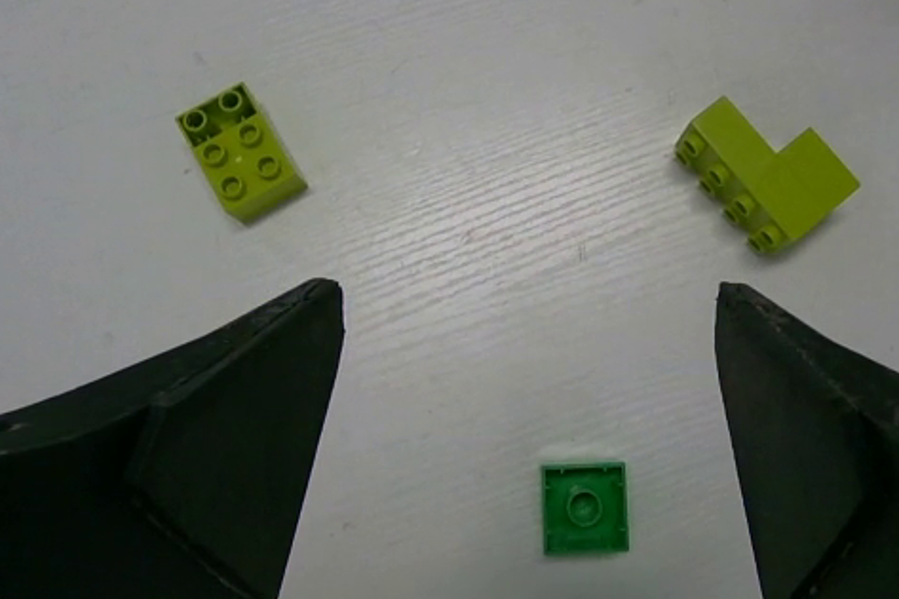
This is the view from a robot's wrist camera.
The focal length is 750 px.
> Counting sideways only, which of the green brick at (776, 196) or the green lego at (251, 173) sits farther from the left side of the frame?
The green brick
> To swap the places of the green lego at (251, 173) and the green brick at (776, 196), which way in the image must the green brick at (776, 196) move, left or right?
Left
